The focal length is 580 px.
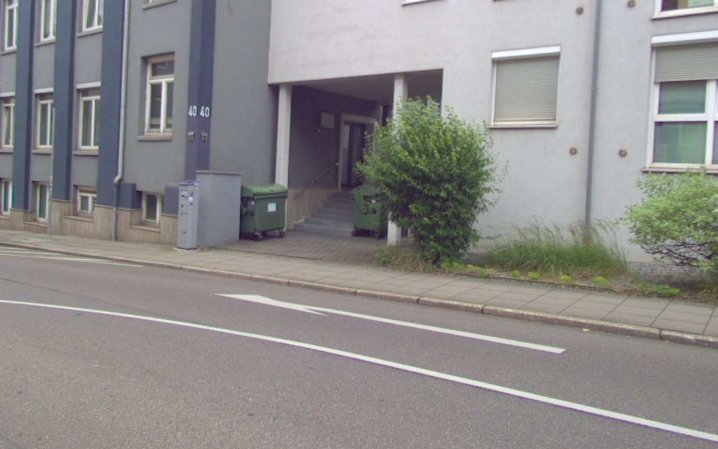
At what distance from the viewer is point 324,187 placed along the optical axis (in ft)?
63.3

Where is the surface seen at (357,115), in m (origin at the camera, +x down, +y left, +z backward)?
(-3.77, 0.07, -20.53)

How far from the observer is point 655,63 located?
1135 centimetres

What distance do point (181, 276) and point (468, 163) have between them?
18.8ft

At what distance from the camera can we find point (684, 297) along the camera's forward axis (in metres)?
8.89

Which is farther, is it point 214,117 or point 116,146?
point 116,146

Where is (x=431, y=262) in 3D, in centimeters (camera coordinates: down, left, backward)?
(67, -131, -1116)

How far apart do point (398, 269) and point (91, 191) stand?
38.1 ft

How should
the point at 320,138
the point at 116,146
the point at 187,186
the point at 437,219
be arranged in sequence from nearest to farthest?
the point at 437,219 < the point at 187,186 < the point at 116,146 < the point at 320,138

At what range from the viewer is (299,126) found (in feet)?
58.9

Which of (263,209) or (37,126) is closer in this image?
(263,209)

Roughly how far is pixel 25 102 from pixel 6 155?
2.70m

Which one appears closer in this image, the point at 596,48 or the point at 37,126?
the point at 596,48

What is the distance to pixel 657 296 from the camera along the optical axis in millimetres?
8882

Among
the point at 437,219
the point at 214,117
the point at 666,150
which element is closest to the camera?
the point at 437,219

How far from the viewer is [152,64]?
53.4ft

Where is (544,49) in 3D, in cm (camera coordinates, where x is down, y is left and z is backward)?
(-350, -376, -1225)

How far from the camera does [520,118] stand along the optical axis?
12.7 m

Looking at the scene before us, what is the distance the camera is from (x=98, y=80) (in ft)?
56.6

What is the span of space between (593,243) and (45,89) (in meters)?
18.1

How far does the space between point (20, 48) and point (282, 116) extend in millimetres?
11252

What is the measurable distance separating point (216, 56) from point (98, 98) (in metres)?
5.34

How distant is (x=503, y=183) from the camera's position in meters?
12.9
